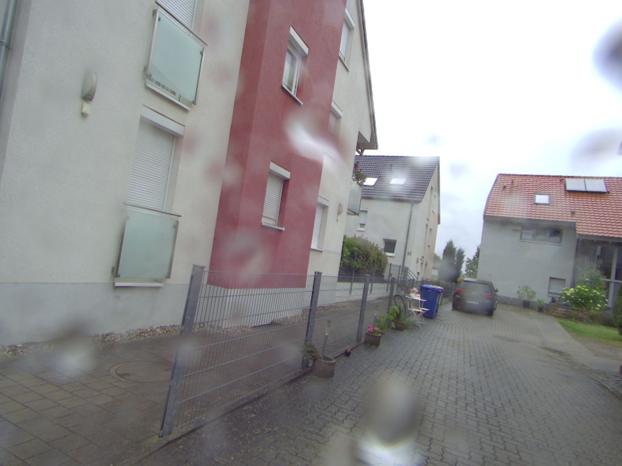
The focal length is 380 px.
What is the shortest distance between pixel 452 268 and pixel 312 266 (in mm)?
26795

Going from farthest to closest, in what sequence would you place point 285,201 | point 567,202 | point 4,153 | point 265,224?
point 567,202 > point 285,201 > point 265,224 > point 4,153

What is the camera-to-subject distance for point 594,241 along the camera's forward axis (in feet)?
78.6

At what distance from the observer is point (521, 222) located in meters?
26.6

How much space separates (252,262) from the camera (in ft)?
25.1

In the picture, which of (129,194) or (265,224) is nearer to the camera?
(129,194)

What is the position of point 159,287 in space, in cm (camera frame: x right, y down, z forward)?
(-246, 85, 613)

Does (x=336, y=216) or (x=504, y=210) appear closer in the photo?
(x=336, y=216)

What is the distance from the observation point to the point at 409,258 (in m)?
25.0

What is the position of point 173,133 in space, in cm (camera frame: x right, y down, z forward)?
(-224, -156, 621)

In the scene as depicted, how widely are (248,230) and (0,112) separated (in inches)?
163

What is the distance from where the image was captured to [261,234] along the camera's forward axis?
308 inches

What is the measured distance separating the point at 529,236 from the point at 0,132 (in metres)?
29.2

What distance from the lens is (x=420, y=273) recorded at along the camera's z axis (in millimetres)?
29304

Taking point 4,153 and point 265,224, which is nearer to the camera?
point 4,153

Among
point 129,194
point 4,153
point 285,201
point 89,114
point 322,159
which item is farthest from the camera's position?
point 322,159

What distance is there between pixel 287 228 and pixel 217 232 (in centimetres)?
199

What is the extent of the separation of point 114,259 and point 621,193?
32.4 m

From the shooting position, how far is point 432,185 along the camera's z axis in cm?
2876

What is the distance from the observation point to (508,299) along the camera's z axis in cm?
2656

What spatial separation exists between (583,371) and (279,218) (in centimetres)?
768

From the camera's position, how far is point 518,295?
86.2 feet

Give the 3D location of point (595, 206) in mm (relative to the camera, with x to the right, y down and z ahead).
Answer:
(18942, -1665, 26175)
